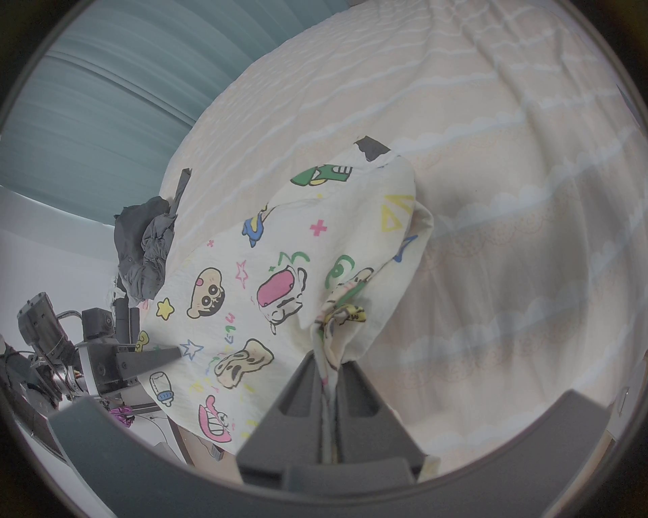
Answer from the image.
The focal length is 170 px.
[request] What's the camera depth reading for the spot at pixel 199,139 in meters? Number only.
[reply] 0.525
[request] closer to camera: the spot at pixel 406,345 or the spot at pixel 232,288?
[reply] spot at pixel 406,345
[request] What's the z-distance of the spot at pixel 218,246 from the camera in meters? Number only.
[reply] 0.146
